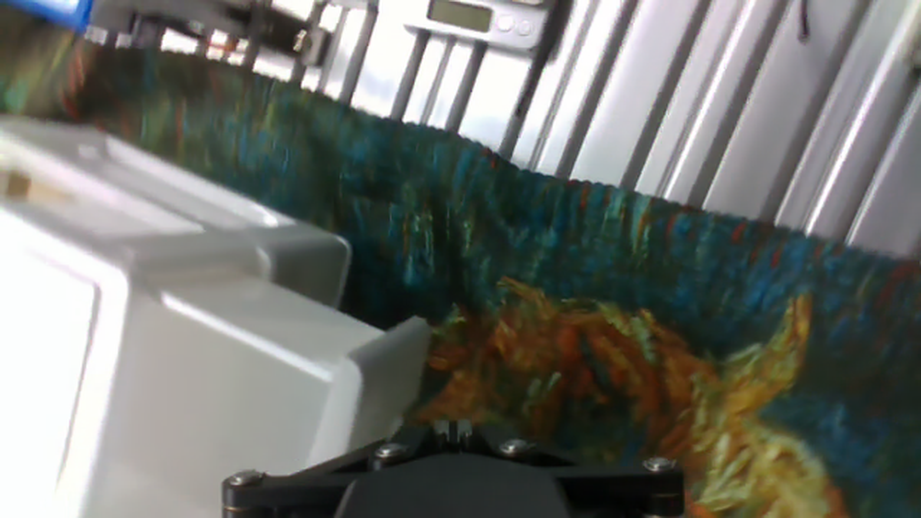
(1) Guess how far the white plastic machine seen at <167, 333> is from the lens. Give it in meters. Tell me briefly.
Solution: Around 0.278 m.
